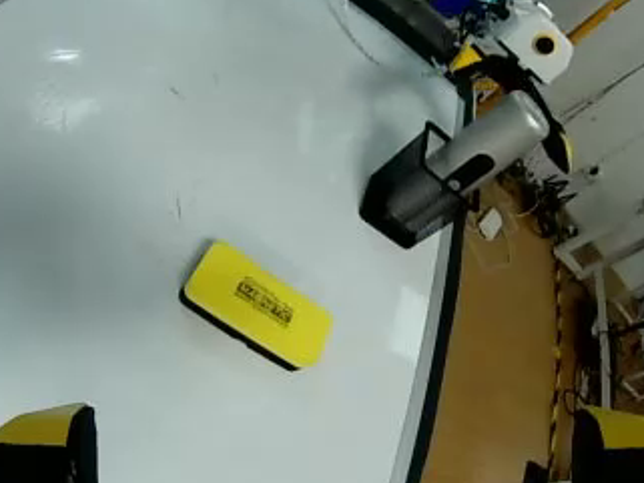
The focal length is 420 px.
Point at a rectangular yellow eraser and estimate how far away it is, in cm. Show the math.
Location: (255, 307)
Edge pixels: (197, 268), (319, 349)
Size in pixels = √((319 − 197)² + (349 − 268)²) = 146 px
Physical size ≈ 10.6 cm
Distance = focal length × physical size / size in pixels = 420 × 10.6 / 146 = 30.5 cm
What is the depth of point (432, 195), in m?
0.381
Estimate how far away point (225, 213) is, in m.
0.342
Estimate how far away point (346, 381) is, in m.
0.334
